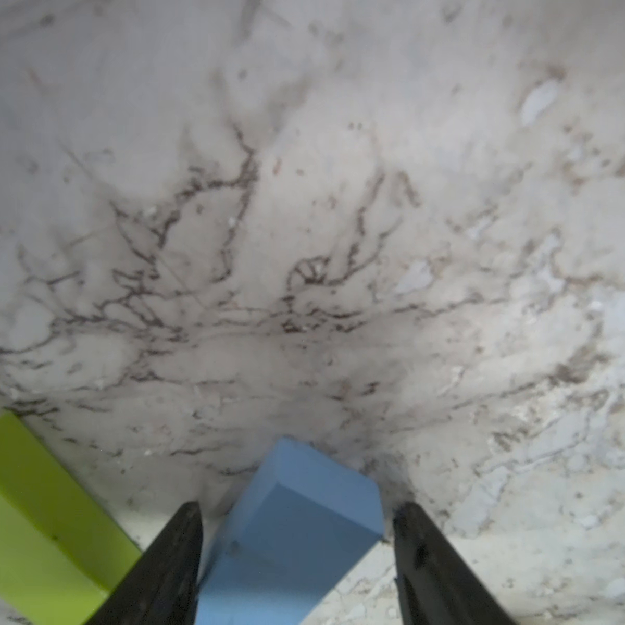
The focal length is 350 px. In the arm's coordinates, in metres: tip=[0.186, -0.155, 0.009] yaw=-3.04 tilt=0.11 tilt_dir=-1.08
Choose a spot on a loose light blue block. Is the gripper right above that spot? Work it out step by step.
Loose light blue block: pixel (295, 519)
Going straight down, the gripper lands at: (296, 516)
Offset right in the image ≈ 0.000 m
Offset up in the image ≈ 0.015 m
Image right, in the arm's axes = (cos(yaw), sin(yaw)) = (cos(-3.04), sin(-3.04)) = (-0.995, -0.101)
Image up, in the arm's axes = (-sin(yaw), cos(yaw)) = (0.101, -0.995)
Move = offset right * image right + offset up * image up = 0.000 * (-0.995, -0.101) + 0.015 * (0.101, -0.995) = (0.002, -0.015) m
Target = tip + move = (0.186, -0.155) + (0.002, -0.015) = (0.188, -0.170) m
Length of the move = sqrt(0.002^2 + (-0.015)^2) = 0.015 m
Lined up (within 0.02 m)? 0.015 < 0.02, so yes
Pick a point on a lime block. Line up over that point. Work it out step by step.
Lime block: pixel (7, 515)
Going straight down, the gripper lands at: (296, 516)
Offset right in the image ≈ -0.070 m
Offset up in the image ≈ 0.010 m
Image right, in the arm's axes = (cos(yaw), sin(yaw)) = (cos(-3.04), sin(-3.04)) = (-0.995, -0.101)
Image up, in the arm's axes = (-sin(yaw), cos(yaw)) = (0.101, -0.995)
Move = offset right * image right + offset up * image up = -0.070 * (-0.995, -0.101) + 0.010 * (0.101, -0.995) = (0.071, -0.003) m
Target = tip + move = (0.186, -0.155) + (0.071, -0.003) = (0.257, -0.158) m
Length of the move = sqrt(0.071^2 + (-0.003)^2) = 0.071 m
Lined up already (within 0.02 m)? 0.071 >= 0.02, so no
